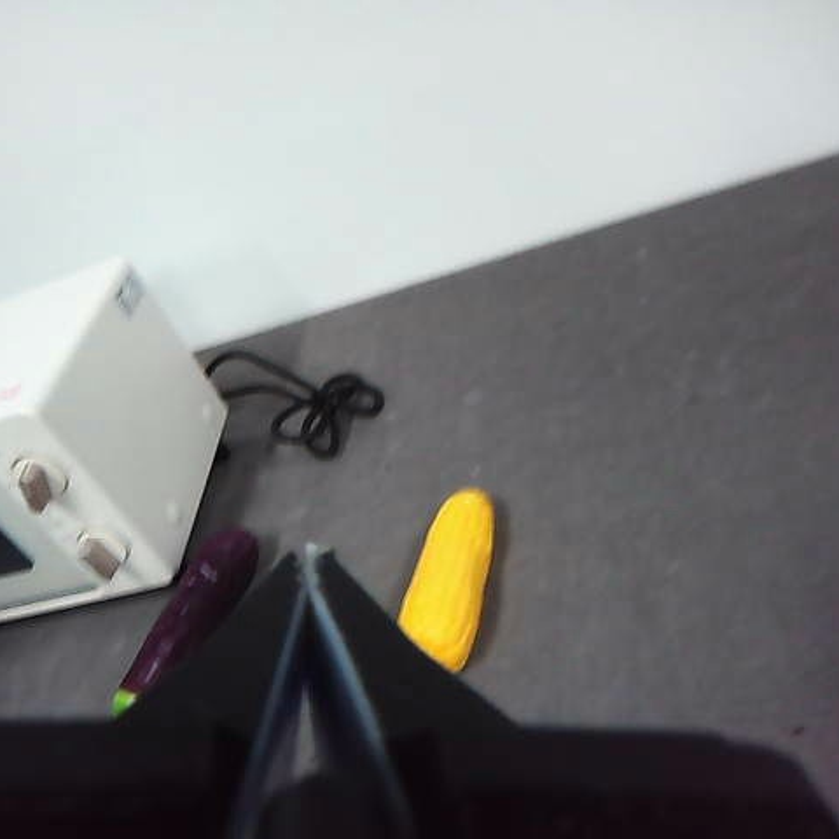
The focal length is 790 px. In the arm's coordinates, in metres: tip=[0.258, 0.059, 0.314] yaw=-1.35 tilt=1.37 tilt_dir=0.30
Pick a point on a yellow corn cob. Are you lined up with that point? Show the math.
Yellow corn cob: at (443, 603)
Going straight down, the gripper lands: below the picture
Gap right in the picture: about -0.023 m
Gap up in the picture: about 0.218 m
Picture right, in the arm's axes = (cos(yaw), sin(yaw)) = (cos(-1.35), sin(-1.35)) = (0.219, -0.976)
Picture up, in the arm's axes = (-sin(yaw), cos(yaw)) = (0.976, 0.219)
Move = gap right * picture right + gap up * picture up = -0.023 * (0.219, -0.976) + 0.218 * (0.976, 0.219) = (0.208, 0.070) m
New position = tip + move = (0.258, 0.059) + (0.208, 0.070) = (0.466, 0.129) m
Length of the move = sqrt(0.208^2 + 0.070^2) = 0.219 m
Lined up (within 0.02 m)? 0.219 >= 0.02, so no
